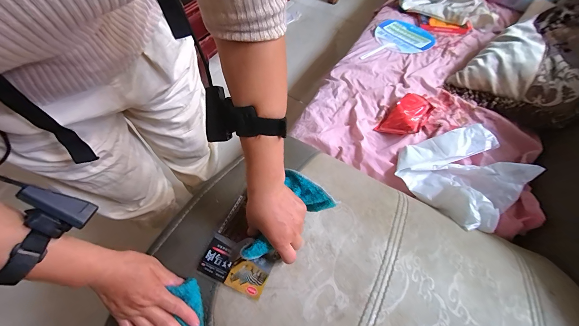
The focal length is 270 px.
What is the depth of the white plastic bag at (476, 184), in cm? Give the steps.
Edges: (401, 149), (500, 218)
Physical size ≈ 30.4 cm
Size in pixels = √((500 - 401)² + (218 - 149)²) = 121 px
Distance = focal length · physical size / size in pixels = 270 · 30.4 / 121 = 67.8 cm
